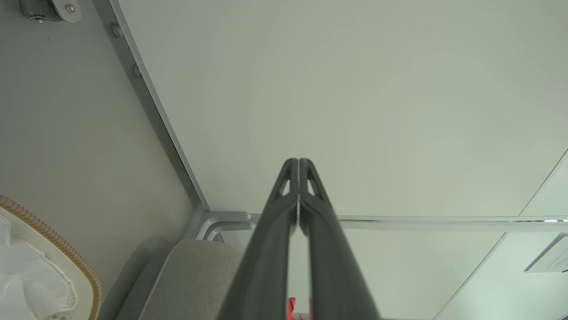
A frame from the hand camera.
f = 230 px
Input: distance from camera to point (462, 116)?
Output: 54.1 centimetres.
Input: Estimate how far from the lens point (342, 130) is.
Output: 62.5 centimetres, roughly.
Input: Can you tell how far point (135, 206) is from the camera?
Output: Maybe 65.5 centimetres.
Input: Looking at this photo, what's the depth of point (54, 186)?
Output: 44.7 centimetres.
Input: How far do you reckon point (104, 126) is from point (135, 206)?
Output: Somewhere around 23.2 centimetres.
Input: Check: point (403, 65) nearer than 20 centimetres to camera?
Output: No.
